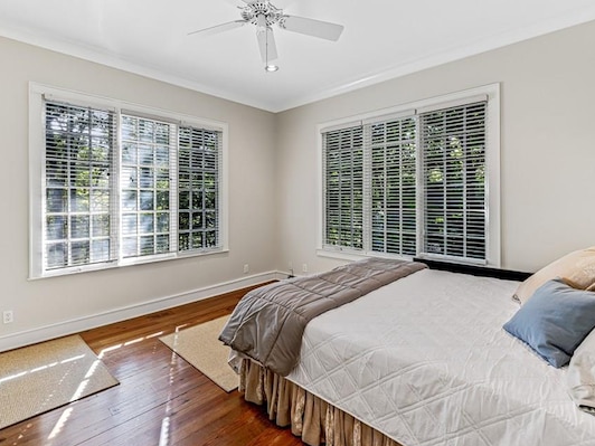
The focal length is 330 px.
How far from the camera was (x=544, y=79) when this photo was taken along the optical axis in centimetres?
284

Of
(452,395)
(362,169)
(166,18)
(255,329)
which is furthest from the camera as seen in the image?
(362,169)

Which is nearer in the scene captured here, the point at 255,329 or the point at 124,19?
the point at 255,329

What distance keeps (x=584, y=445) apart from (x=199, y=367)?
2320 mm

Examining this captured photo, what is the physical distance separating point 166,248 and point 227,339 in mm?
2164

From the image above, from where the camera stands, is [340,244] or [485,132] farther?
[340,244]

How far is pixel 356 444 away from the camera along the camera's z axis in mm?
1633

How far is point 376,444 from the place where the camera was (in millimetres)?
1573

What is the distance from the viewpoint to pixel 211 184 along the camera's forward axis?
4.33 meters

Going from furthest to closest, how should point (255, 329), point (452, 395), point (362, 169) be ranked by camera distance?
point (362, 169) > point (255, 329) > point (452, 395)

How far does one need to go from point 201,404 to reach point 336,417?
0.96m

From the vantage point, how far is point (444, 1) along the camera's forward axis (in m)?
2.48

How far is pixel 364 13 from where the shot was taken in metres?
2.62

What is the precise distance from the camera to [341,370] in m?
1.64

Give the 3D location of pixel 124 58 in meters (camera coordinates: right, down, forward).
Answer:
(-1.84, -1.75, 3.31)

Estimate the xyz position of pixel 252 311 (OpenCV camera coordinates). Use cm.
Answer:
(-28, 54, 204)

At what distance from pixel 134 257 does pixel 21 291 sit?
100cm

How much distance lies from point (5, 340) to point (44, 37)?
8.89 ft

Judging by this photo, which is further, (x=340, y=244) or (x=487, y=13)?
(x=340, y=244)

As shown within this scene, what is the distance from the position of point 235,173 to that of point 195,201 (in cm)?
75

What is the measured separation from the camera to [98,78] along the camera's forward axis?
321 centimetres

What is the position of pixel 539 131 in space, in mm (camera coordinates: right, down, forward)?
(2112, -810, 2895)

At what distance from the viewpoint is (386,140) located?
3899 mm
